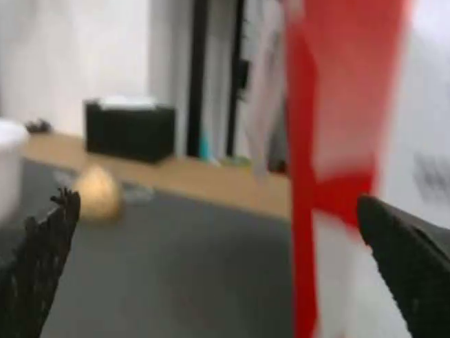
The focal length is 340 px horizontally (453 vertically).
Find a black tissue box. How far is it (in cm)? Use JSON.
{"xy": [140, 135], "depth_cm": 79.4}
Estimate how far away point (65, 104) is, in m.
1.01
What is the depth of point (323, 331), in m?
0.20
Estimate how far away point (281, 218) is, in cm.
60.3
